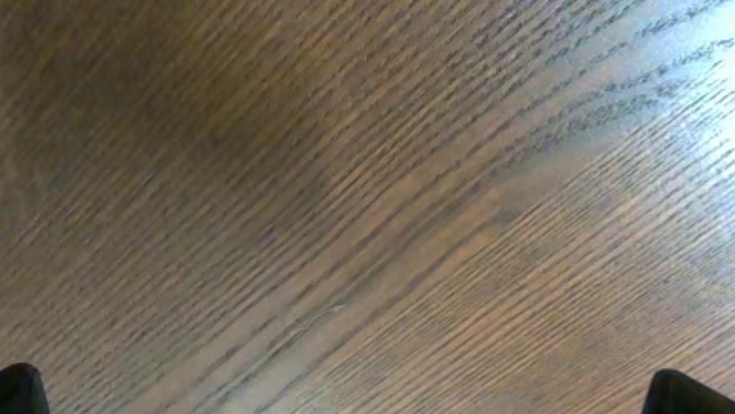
Operator: Depth of the wooden desk located at column 348, row 120 from the viewer in m?
Robot: 0.141
Operator: How far away from the viewer does point column 320, row 342 sit in m?
Robot: 0.170
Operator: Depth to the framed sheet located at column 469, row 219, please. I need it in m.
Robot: Framed sheet not visible
Operator: Point column 363, row 92 is how far from the camera in m?
Robot: 0.139
